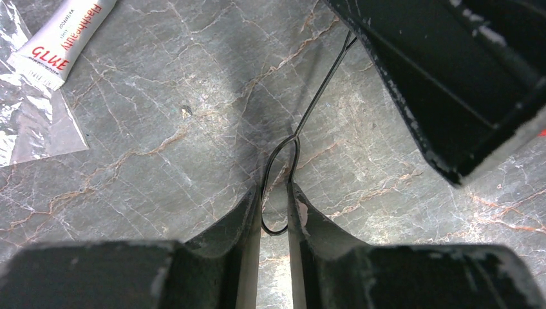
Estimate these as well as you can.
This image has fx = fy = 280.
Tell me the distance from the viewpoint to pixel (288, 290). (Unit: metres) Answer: ~0.18m
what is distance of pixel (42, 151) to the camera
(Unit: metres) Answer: ~0.14m
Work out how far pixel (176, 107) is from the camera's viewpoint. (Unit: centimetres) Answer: ~13cm
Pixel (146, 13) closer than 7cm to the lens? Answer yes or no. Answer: no
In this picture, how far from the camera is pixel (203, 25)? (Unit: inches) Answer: ~5in
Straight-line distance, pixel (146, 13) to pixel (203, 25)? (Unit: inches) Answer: ~1in
